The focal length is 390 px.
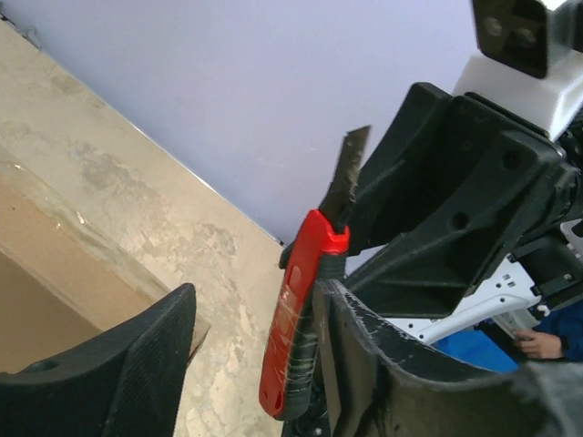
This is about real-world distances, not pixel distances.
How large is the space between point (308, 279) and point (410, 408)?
0.448ft

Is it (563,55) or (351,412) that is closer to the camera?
(351,412)

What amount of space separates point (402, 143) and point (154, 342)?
0.517 feet

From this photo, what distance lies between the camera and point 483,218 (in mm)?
174

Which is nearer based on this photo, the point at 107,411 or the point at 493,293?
the point at 107,411

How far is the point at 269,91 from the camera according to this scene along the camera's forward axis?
682mm

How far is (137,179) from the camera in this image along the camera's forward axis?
2.016 feet

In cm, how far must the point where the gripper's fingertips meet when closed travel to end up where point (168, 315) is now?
5.0

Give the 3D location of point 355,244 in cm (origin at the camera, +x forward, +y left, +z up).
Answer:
(21.6, -3.5, -1.4)

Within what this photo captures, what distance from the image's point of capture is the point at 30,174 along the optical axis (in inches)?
10.81

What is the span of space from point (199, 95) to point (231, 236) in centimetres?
26.2

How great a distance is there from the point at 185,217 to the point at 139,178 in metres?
0.094

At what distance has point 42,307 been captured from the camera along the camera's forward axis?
0.806 ft

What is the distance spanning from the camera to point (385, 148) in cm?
20.7

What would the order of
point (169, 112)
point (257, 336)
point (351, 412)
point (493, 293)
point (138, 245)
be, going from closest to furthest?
point (351, 412), point (493, 293), point (138, 245), point (257, 336), point (169, 112)

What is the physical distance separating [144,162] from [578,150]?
23.50 inches

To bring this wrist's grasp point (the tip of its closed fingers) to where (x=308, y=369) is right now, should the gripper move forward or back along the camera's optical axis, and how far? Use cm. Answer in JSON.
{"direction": "forward", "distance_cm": 6.3}

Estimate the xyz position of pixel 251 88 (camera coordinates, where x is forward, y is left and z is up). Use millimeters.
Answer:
(684, 70, 227)

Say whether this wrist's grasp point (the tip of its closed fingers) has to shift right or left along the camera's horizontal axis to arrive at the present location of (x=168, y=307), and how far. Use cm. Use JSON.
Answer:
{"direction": "left", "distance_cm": 2.3}

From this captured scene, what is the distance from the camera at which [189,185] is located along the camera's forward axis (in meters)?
0.696

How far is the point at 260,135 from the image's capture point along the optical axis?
0.726 m

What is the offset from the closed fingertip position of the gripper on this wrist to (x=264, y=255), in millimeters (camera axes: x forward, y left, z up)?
(572, 38, -42)

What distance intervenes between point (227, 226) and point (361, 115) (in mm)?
304

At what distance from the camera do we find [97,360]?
2.90 inches

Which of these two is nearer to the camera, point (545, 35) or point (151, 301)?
point (545, 35)

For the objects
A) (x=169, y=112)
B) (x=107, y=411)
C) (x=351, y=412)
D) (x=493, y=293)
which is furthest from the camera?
(x=169, y=112)

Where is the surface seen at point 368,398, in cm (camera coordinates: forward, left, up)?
(7.3, -1.4, -3.3)
